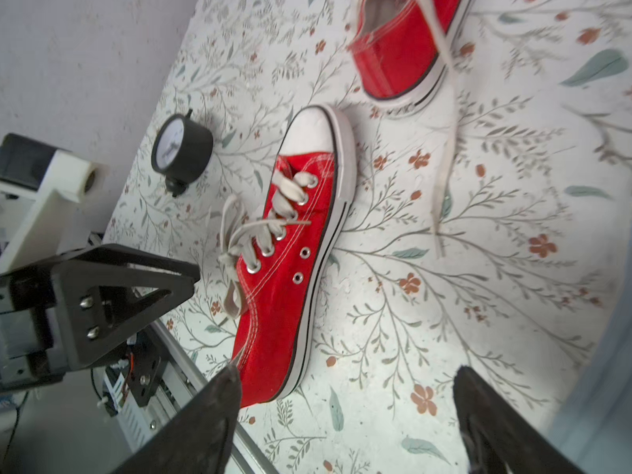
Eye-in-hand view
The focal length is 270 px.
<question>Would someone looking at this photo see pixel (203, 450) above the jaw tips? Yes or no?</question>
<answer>no</answer>
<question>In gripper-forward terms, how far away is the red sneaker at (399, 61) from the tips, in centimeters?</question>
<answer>roughly 16.4 centimeters</answer>
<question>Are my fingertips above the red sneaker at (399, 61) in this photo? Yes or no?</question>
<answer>no</answer>
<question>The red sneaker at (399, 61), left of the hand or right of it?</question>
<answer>right</answer>
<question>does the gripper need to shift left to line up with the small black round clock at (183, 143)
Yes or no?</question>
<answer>yes</answer>
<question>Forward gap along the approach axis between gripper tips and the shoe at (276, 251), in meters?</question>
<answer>roughly 0.114 meters</answer>
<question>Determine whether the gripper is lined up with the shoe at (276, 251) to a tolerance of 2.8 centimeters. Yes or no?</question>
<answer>no</answer>
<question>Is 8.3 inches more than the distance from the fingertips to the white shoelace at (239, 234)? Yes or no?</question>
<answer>yes</answer>
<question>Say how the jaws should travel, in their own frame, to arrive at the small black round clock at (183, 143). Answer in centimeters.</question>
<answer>left: 22.2 centimeters / up: 2.8 centimeters / forward: 30.1 centimeters</answer>
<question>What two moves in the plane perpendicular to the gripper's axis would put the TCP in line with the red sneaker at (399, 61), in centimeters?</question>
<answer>right: 3.6 centimeters / up: 10.5 centimeters</answer>
